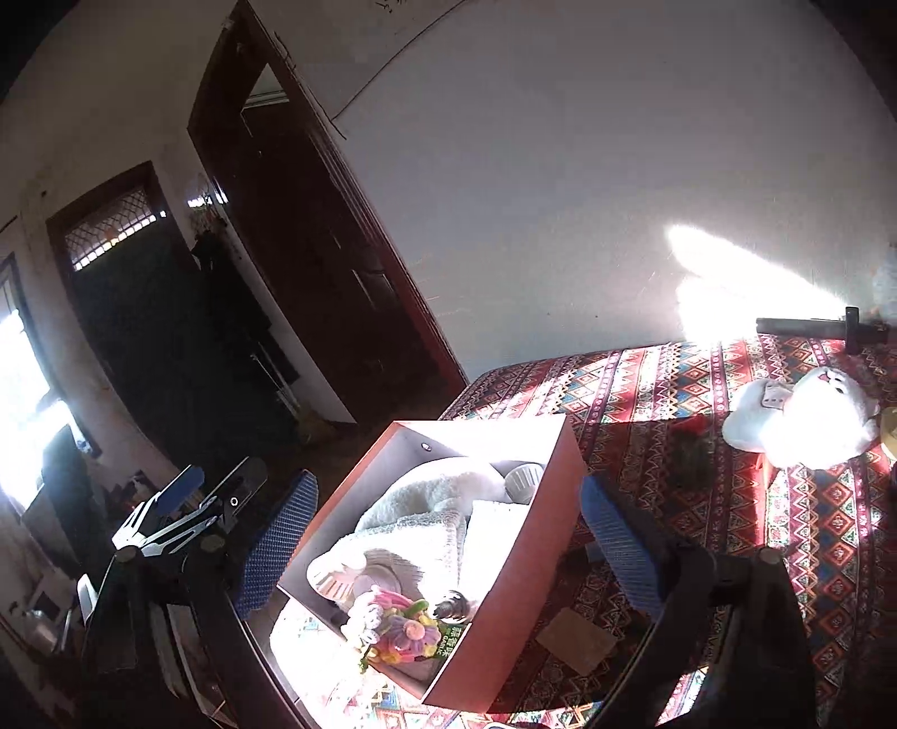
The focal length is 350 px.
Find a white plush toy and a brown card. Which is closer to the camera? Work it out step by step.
White plush toy: at (447, 484), depth ≈ 39.6 cm
Brown card: at (581, 644), depth ≈ 23.4 cm
Depths: 23.4 < 39.6
Answer: brown card
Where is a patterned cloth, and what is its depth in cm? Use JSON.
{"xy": [621, 401], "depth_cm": 49.6}
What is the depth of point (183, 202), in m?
1.51
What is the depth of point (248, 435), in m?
1.93
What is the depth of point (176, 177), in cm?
140.6
